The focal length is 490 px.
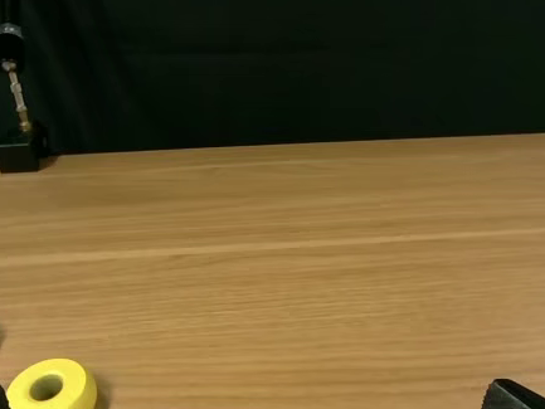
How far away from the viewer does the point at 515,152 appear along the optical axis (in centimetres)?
60.4

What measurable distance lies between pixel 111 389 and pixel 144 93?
1.643 feet

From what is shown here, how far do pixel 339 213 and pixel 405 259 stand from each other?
91 mm

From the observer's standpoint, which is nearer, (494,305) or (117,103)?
(494,305)

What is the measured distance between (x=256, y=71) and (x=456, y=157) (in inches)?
11.56

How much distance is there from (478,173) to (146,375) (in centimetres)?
42.4

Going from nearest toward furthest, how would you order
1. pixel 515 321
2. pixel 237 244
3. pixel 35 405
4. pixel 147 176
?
pixel 35 405
pixel 515 321
pixel 237 244
pixel 147 176

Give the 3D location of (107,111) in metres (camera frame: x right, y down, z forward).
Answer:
(-0.239, -0.135, 0.700)

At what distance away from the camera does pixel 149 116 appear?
0.71 metres

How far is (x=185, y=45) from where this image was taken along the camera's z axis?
2.208 feet

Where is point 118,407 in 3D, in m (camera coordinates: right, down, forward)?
(-0.088, 0.117, 0.270)

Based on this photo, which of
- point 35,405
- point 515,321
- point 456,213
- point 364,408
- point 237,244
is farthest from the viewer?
point 456,213

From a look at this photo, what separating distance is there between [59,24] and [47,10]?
0.072 ft

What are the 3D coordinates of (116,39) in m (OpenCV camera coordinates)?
(-0.211, -0.223, 0.659)

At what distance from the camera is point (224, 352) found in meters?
0.31

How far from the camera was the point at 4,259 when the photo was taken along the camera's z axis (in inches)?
15.76

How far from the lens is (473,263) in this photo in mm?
401

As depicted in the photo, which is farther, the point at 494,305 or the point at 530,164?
the point at 530,164

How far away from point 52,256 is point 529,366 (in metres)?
0.37

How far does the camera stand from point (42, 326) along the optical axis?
0.33 meters

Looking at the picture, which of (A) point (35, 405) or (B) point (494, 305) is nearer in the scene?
(A) point (35, 405)

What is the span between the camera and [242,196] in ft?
1.65

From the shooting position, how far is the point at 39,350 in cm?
30.9
